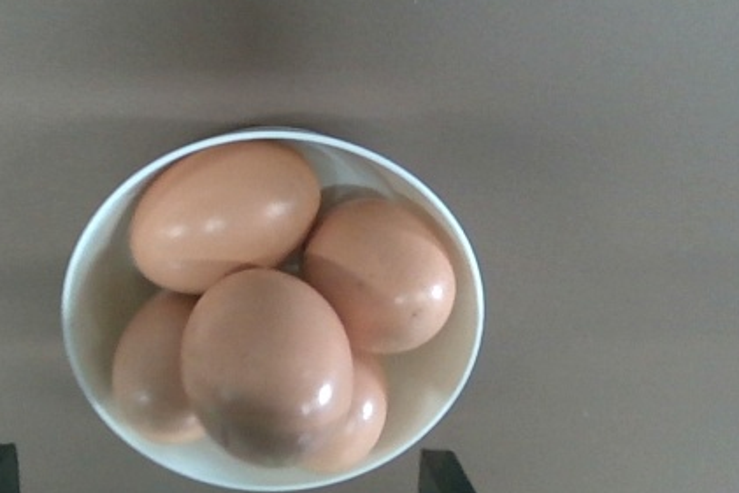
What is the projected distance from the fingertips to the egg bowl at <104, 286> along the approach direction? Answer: 0.049 m from the fingertips.
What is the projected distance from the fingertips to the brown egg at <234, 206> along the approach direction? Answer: 0.032 m from the fingertips.
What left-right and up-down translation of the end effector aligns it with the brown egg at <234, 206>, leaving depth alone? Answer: 0.001 m to the right and 0.060 m up in the gripper's own frame.
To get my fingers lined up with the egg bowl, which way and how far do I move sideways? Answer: Close to 0.040 m to the left.
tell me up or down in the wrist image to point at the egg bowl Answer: It's up.
